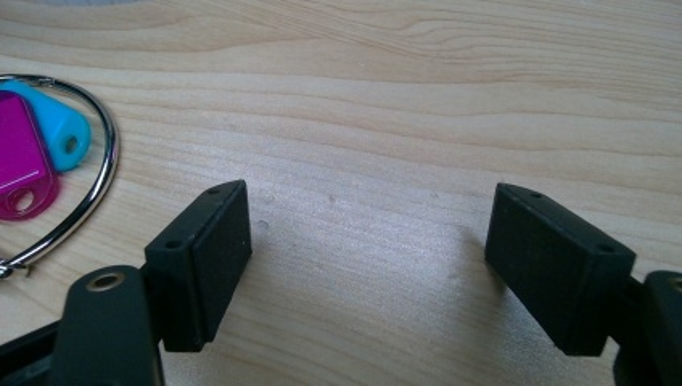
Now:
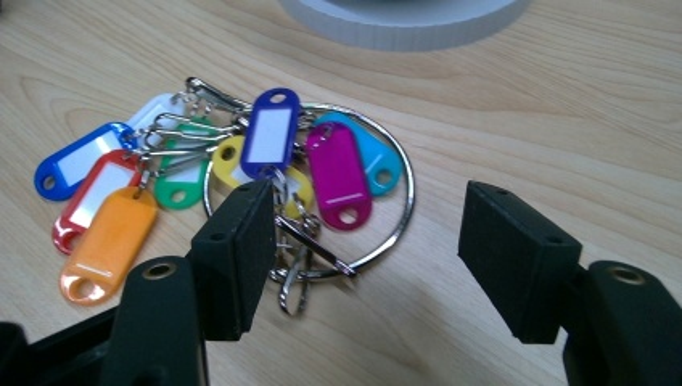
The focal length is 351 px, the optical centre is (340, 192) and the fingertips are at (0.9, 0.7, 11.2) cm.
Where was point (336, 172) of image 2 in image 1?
[6, 152]
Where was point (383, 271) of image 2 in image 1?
[66, 255]
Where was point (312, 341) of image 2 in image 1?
out of view
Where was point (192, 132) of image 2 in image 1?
out of view
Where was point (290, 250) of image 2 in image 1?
out of view
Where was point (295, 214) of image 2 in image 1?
out of view
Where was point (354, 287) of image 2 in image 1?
[21, 283]
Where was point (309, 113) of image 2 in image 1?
out of view
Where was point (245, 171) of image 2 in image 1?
out of view
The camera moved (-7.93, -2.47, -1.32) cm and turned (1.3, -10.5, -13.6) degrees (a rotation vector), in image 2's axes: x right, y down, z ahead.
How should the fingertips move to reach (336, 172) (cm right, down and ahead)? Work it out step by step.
Same point in image 1: (6, 152)
Lens distortion: small
With the camera's turn undone = (6, 152) rotated by (-1.3, 10.5, 13.6) degrees = (126, 105)
Disparity in x = 126 - 336 = -210 px
Pixels from centre = 126 - 340 = -214 px
Depth = (focal length · move right - pixels from centre · move ahead) / disparity = (351 · (-7.93) - (-214) · (-1.32)) / (-210) = (-2783.43 - 282.48) / (-210) = -3065.91 / (-210) = 14.6 cm
Right of the camera = (x - centre x) · depth / focal length = (336 - 340) · 14.6 / 351 = -0.2 cm
Down from the camera = (y - centre y) · depth / focal length = (172 - 192) · 14.6 / 351 = -0.8 cm
Offset = (right, down, depth) - fingertips = (-0.2, -0.8, 14.6) - (0.9, 0.7, 11.2) = (-1.1, -1.5, 3.4) cm
Between the fingers? no
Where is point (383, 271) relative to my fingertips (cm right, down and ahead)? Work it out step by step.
Same point in image 1: (66, 255)
Lens distortion: small
With the camera's turn undone = (66, 255) rotated by (-1.3, 10.5, 13.6) degrees = (150, 204)
Disparity in x = 150 - 383 = -233 px
Pixels from centre = 150 - 340 = -190 px
Depth = (focal length · move right - pixels from centre · move ahead) / disparity = (351 · (-7.93) - (-190) · (-1.32)) / (-233) = (-2783.43 - 250.8) / (-233) = -3034.23 / (-233) = 13.0 cm
Right of the camera = (x - centre x) · depth / focal length = (383 - 340) · 13.0 / 351 = 1.6 cm
Down from the camera = (y - centre y) · depth / focal length = (271 - 192) · 13.0 / 351 = 2.9 cm
Offset = (right, down, depth) - fingertips = (1.6, 2.9, 13.0) - (0.9, 0.7, 11.2) = (0.7, 2.2, 1.8) cm
Between the fingers? no
